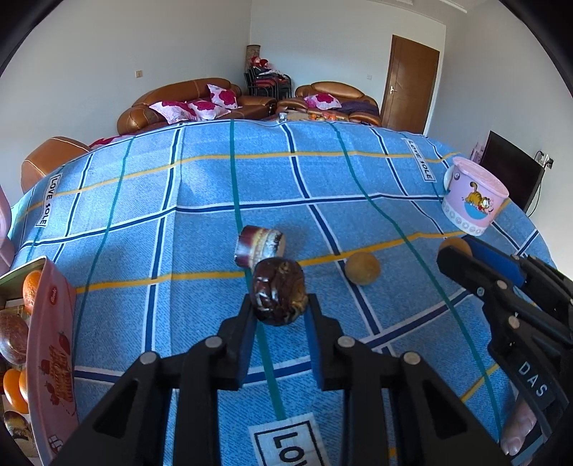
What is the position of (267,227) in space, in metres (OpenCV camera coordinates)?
(-0.012, -0.017, 0.203)

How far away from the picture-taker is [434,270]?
169mm

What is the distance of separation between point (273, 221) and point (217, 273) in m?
0.076

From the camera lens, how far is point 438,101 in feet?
7.944

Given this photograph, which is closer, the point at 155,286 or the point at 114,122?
the point at 155,286

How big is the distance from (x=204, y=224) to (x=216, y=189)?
49mm

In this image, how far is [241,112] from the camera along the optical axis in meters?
2.240

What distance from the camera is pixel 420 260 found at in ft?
0.585

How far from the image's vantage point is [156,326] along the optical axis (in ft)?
0.408

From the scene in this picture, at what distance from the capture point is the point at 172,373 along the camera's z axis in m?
0.063

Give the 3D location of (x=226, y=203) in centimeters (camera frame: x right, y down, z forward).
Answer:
(-5.5, -4.2, 21.4)

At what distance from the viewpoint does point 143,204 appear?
208mm

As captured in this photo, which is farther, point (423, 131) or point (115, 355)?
point (423, 131)

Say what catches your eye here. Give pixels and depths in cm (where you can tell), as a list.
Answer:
- pink tin box (50, 344)
- blue checked cloth (200, 186): 22.3 cm
- brown-and-cream striped fruit (259, 245): 14.7 cm
- dark brown wrinkled fruit (279, 297): 10.2 cm

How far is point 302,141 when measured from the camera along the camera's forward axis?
274mm

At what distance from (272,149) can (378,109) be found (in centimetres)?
345.7

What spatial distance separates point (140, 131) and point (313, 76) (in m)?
3.067

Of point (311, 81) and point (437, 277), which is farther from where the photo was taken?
point (311, 81)
